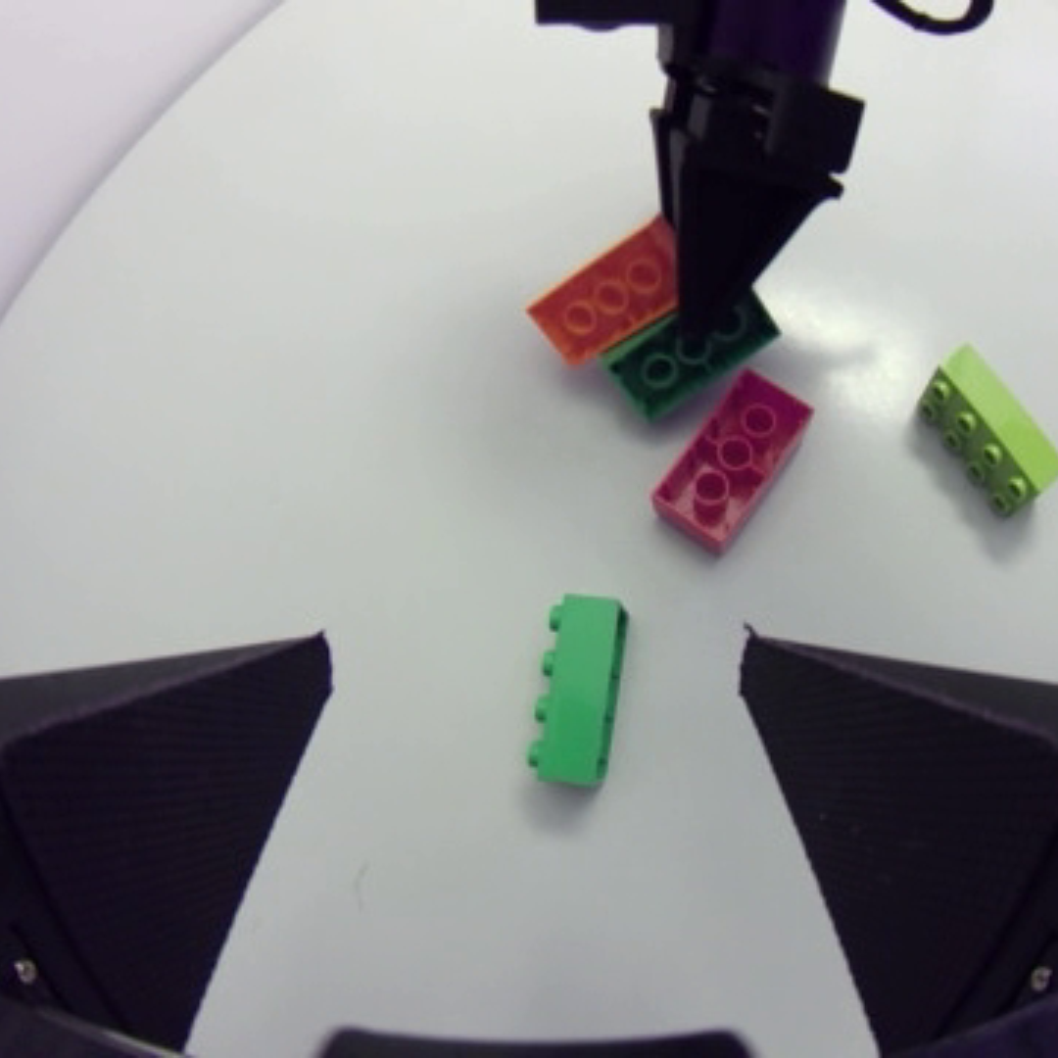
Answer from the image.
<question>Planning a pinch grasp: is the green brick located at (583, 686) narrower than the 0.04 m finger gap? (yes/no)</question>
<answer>Yes</answer>
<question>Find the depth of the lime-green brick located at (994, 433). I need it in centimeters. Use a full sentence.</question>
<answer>From the lens, the lime-green brick located at (994, 433) is about 20.1 cm away.</answer>
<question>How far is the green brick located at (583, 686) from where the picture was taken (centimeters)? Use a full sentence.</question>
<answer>The distance from the camera to the green brick located at (583, 686) is 21.0 cm.</answer>
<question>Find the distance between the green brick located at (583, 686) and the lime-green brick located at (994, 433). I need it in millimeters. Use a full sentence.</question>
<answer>The direct distance between the green brick located at (583, 686) and the lime-green brick located at (994, 433) works out to 174 mm.</answer>
